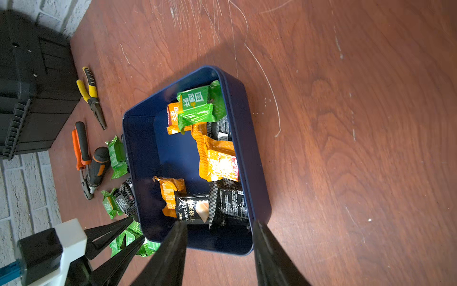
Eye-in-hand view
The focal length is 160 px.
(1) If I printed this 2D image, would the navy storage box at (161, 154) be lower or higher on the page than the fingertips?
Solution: higher
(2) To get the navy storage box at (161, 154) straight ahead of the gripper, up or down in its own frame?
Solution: down
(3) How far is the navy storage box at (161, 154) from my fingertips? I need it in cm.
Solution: about 23 cm
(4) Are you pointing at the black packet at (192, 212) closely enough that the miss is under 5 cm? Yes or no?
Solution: no
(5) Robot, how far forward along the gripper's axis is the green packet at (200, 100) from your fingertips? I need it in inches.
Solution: about 5 in
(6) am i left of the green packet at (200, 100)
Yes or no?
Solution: no
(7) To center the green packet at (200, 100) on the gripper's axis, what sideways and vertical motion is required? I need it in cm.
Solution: left 3 cm, up 4 cm
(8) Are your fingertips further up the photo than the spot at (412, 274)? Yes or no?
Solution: yes
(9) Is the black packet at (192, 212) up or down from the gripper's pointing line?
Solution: down
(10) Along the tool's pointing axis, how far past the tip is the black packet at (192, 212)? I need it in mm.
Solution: about 101 mm
